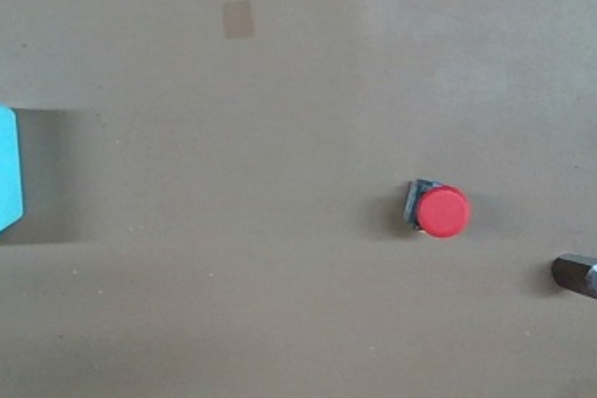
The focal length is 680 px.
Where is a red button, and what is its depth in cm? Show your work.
Pixel: (442, 208)
Edges: (416, 211), (470, 211)
Size in the image = 470 - 416 = 54 px
Physical size ≈ 4.0 cm
Depth = focal length · physical size / size in the image = 680 · 4.0 / 54 = 50.4 cm
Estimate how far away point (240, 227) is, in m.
0.571
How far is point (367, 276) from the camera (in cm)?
57.7
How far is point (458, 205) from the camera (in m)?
0.497
